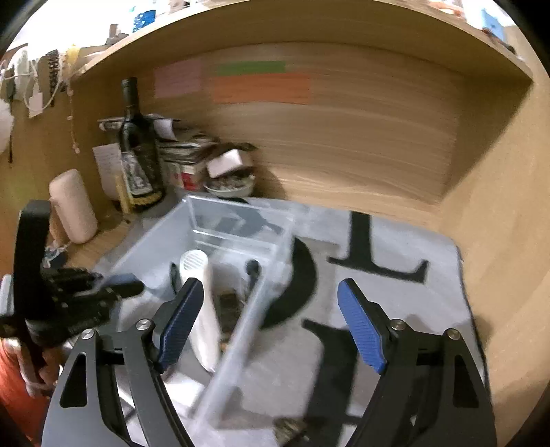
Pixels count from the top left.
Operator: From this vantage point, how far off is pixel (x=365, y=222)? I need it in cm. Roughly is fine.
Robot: 37 centimeters
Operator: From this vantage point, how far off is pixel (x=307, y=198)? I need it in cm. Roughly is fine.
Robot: 47 centimeters
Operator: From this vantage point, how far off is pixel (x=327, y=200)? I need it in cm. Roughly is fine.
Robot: 45 centimeters
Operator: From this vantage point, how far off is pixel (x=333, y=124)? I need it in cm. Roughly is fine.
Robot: 36 centimeters
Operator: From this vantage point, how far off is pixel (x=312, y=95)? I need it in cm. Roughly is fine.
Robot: 34 centimeters
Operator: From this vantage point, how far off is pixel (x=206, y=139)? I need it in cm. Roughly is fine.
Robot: 42 centimeters
